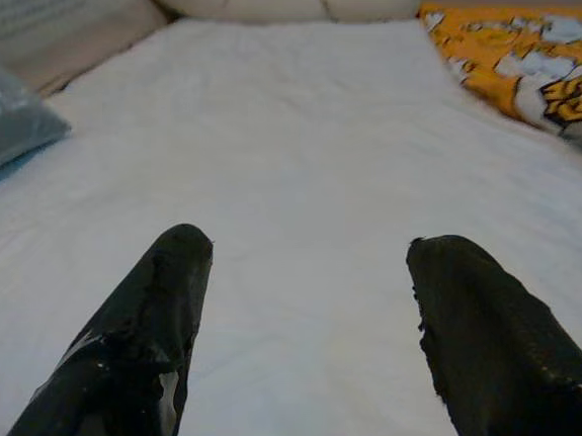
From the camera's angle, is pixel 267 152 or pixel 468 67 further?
pixel 468 67

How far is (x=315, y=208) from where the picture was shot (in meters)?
0.44

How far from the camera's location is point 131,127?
1.944 ft

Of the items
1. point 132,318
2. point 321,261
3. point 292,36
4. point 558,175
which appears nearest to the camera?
point 132,318

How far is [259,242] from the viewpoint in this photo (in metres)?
0.39

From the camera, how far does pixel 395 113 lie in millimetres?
622

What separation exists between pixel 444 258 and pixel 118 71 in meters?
0.85

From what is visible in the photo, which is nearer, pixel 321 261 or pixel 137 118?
pixel 321 261

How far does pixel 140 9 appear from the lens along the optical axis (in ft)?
3.28

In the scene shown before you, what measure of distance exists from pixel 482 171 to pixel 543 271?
167mm

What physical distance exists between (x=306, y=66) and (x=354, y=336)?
62.8cm

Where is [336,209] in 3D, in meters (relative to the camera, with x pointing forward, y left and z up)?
(0.437, -0.048, 0.008)

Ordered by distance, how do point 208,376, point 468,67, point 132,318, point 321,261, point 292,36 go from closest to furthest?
point 132,318 → point 208,376 → point 321,261 → point 468,67 → point 292,36

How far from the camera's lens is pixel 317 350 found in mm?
300

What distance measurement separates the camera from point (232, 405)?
0.27 metres

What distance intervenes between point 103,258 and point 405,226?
297 millimetres

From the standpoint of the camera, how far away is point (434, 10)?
41.05 inches

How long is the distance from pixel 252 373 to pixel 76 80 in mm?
707

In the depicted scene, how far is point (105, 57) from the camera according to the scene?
2.865ft

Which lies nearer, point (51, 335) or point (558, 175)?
point (51, 335)

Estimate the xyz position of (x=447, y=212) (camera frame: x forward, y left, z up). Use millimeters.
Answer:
(434, -165, 5)

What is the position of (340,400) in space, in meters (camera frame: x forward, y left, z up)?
(0.273, -0.033, -0.121)

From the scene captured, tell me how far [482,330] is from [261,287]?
28.3cm
